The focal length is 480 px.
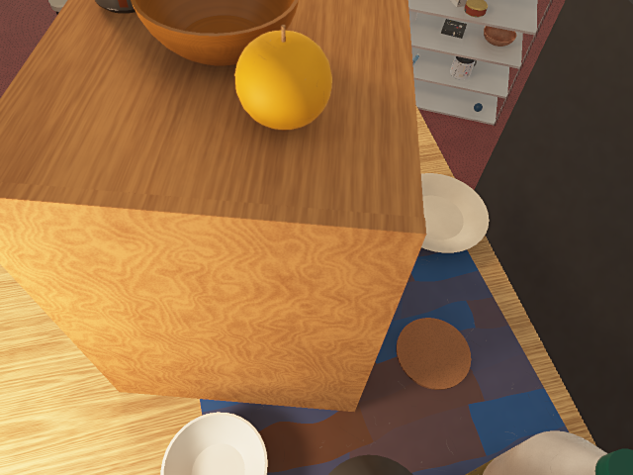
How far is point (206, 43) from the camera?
32.6 centimetres

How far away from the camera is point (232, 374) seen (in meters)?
0.53

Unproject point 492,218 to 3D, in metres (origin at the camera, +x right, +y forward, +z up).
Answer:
(0.479, 1.318, 0.053)

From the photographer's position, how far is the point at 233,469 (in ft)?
1.85

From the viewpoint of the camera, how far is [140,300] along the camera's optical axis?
0.39 meters

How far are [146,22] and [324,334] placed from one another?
28.0 cm

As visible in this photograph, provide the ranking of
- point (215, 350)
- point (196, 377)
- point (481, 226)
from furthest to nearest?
point (481, 226) > point (196, 377) > point (215, 350)

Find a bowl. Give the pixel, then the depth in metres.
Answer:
(213,22), 0.404 metres

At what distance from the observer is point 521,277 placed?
4.025ft

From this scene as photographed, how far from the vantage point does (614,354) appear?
0.96 meters

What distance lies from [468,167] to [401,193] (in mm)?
1869

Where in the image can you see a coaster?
(433, 353)

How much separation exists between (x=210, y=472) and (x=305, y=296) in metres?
0.32

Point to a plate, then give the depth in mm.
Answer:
(452,214), 799 mm

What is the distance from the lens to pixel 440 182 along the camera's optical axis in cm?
82.3

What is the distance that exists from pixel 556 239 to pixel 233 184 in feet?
3.16

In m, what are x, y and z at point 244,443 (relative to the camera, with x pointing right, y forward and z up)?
(-0.085, 0.573, -0.245)

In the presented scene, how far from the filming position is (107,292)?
1.268 ft

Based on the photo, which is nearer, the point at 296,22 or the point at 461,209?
the point at 296,22

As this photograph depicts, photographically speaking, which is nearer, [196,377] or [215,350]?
[215,350]
